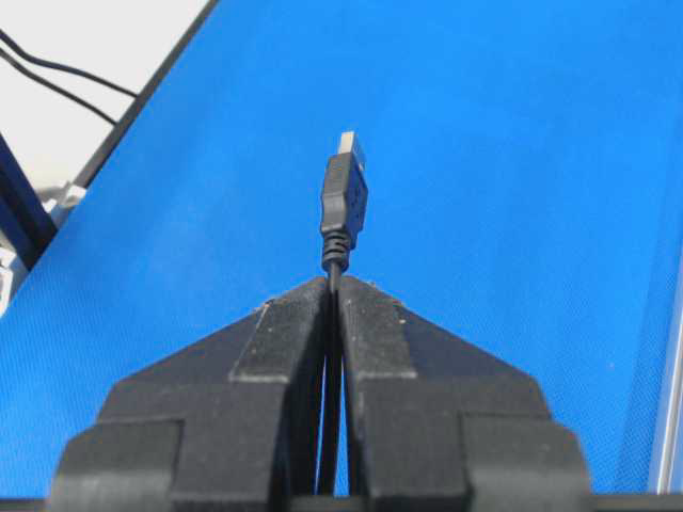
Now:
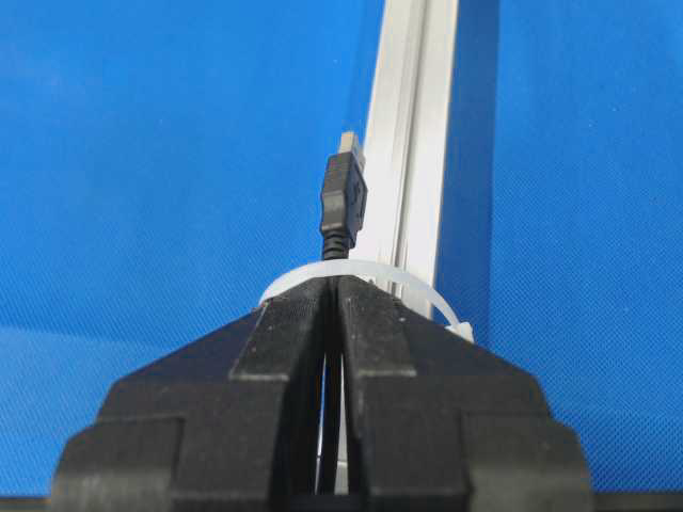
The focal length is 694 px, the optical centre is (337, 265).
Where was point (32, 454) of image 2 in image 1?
out of view
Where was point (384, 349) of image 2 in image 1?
on the gripper
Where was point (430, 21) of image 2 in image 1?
out of view
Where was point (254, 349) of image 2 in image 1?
on the gripper
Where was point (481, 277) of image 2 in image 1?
out of view
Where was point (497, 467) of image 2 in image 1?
on the gripper
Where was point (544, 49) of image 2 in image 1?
out of view
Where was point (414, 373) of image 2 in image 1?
on the gripper
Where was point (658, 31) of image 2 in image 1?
out of view
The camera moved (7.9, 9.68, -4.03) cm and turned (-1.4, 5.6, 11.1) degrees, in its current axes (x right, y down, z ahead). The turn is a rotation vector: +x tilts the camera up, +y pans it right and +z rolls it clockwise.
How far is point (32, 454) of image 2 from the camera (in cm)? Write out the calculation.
In image 1: out of view, so can't triangulate
Depth by eye ~ 22.3 cm
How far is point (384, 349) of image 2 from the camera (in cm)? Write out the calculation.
In image 1: it moves with the camera, so can't triangulate
Depth by eye ~ 9.5 cm
